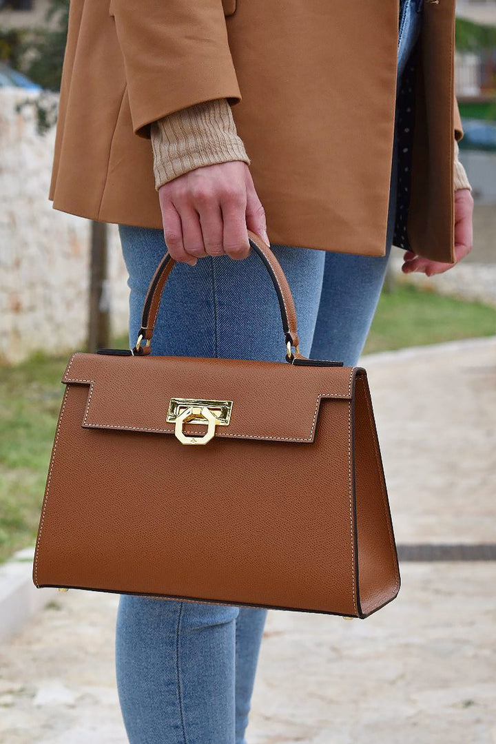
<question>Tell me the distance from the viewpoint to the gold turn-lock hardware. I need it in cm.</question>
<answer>131 cm.</answer>
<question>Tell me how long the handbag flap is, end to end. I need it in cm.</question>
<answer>25 cm.</answer>
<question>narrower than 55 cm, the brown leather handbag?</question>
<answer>Yes.</answer>
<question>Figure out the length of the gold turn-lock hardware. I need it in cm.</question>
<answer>5 cm.</answer>
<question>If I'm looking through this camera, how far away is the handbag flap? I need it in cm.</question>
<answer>132 cm.</answer>
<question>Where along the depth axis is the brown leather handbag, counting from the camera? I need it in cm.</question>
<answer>130 cm.</answer>
